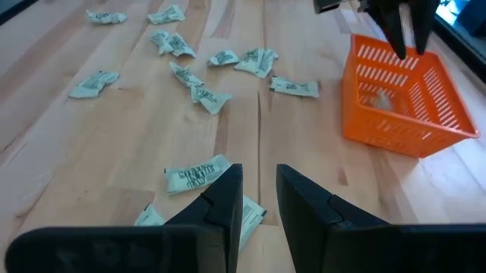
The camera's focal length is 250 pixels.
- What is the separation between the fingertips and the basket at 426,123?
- ~19.0 centimetres
